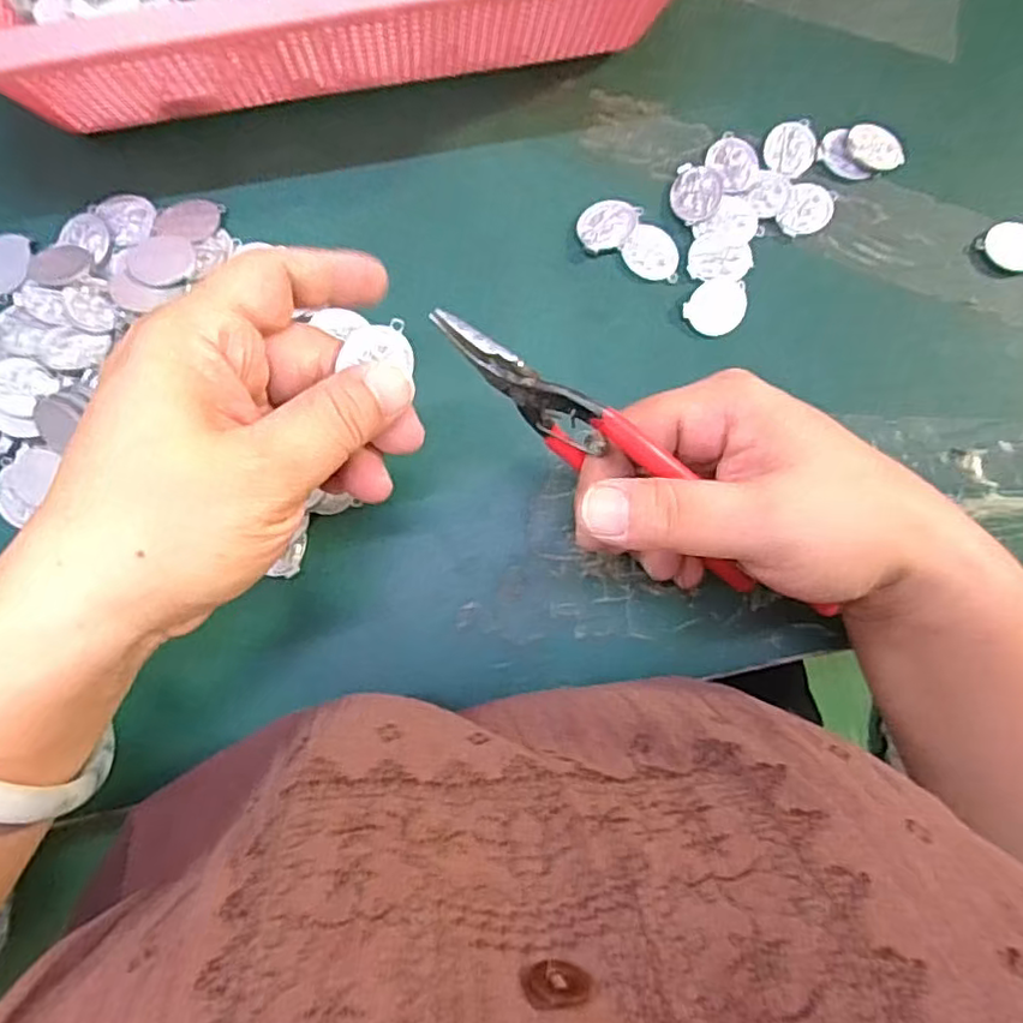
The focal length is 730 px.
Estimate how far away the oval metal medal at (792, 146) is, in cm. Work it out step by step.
Edges: (790, 121), (790, 179)
Actual span ≈ 2.4 cm
Span in pixels = 179 − 121 = 58 px
Depth = focal length × actual span ÷ span in pixels = 730 × 2.4 ÷ 58 = 30.2 cm
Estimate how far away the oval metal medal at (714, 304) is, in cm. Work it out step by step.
Edges: (682, 309), (747, 309)
Actual span ≈ 2.7 cm
Span in pixels = 747 − 682 = 65 px
Depth = focal length × actual span ÷ span in pixels = 730 × 2.7 ÷ 65 = 30.3 cm
